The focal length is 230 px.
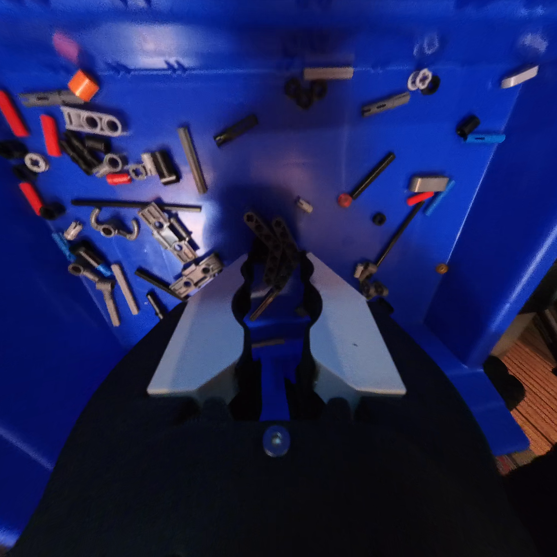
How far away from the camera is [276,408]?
0.161 meters

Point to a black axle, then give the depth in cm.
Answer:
[372,176], 13.6 cm

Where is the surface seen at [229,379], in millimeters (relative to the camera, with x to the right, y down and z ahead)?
(-14, 30, 69)

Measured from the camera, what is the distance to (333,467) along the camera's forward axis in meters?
0.045

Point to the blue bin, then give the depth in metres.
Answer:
(301, 156), 0.131 metres

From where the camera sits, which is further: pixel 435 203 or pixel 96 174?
pixel 435 203

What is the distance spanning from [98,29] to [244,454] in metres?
0.120

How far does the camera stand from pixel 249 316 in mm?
185

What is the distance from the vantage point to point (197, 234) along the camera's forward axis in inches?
5.65

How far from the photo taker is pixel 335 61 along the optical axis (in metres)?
0.104

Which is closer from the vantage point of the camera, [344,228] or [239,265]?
[239,265]

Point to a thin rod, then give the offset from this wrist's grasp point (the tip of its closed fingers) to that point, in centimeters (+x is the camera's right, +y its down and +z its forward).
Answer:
(265, 304), offset (-1.0, 3.5, 2.1)

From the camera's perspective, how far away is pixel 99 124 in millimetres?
103

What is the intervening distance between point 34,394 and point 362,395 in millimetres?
152

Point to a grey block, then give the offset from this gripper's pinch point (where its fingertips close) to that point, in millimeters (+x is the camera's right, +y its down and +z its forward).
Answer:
[428, 184], offset (91, -42, -10)

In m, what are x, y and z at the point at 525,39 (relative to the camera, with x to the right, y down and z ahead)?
(0.097, -0.093, 0.091)

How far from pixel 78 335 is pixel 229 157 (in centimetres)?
13.8

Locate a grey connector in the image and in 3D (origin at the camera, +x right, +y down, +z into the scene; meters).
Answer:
(197, 276), at (-0.052, -0.002, 0.151)

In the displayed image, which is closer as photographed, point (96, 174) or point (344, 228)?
point (96, 174)

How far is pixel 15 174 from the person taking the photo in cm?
11.0

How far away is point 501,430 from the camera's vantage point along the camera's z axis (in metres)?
0.152

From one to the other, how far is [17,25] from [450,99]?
0.176 metres

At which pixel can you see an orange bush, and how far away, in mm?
[83, 85], 95 mm
